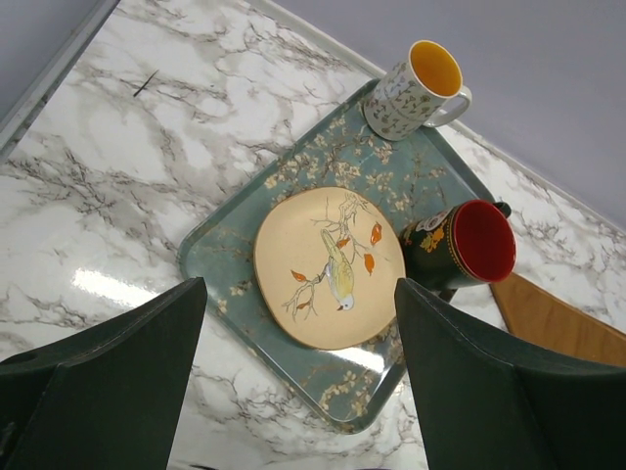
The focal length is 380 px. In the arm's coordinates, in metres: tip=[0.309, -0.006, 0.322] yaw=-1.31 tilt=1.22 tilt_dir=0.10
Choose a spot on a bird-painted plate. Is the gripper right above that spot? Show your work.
Bird-painted plate: at (329, 263)
Going straight down, the gripper lands at: (197, 335)
Offset right in the image ≈ 0.150 m
Offset up in the image ≈ 0.090 m
Image right, in the arm's axes = (cos(yaw), sin(yaw)) = (cos(-1.31), sin(-1.31)) = (0.258, -0.966)
Image up, in the arm's axes = (-sin(yaw), cos(yaw)) = (0.966, 0.258)
Move = offset right · image right + offset up · image up = 0.150 · (0.258, -0.966) + 0.090 · (0.966, 0.258) = (0.126, -0.122) m
Goal = tip + move = (0.309, -0.006) + (0.126, -0.122) = (0.435, -0.128) m
Distance to move = √(0.126² + (-0.122)²) = 0.175 m
Lined up (within 0.02 m)? 0.175 ≥ 0.02, so no
